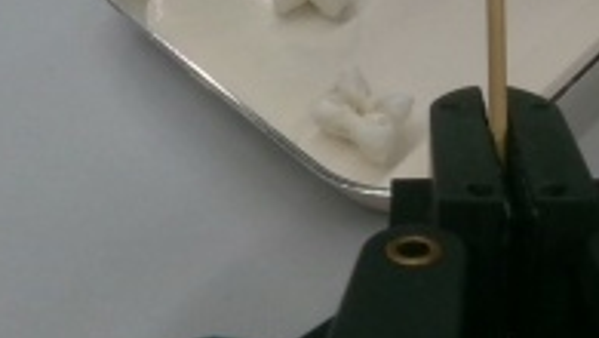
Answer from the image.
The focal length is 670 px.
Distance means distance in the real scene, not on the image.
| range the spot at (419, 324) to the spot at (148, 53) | 18 cm |
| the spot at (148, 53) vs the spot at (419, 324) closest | The spot at (419, 324) |
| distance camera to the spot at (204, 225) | 18 cm |
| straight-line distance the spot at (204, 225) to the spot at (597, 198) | 12 cm |
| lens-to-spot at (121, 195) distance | 19 cm |
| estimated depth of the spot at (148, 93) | 21 cm |
